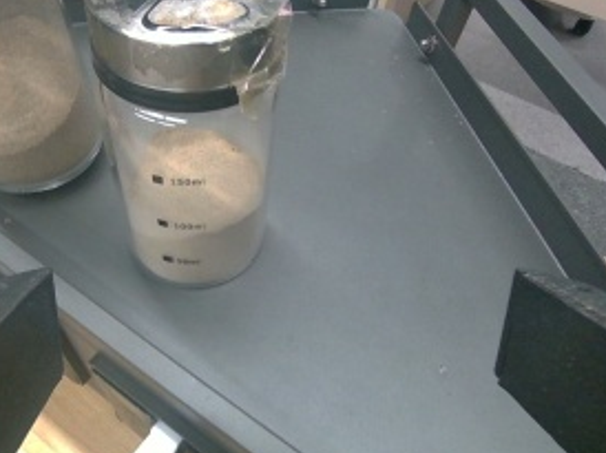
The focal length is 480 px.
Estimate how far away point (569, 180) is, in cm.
134.7
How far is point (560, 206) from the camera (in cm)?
20.4
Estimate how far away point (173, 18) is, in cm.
11.6
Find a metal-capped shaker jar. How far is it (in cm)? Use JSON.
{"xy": [193, 155], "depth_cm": 13.7}
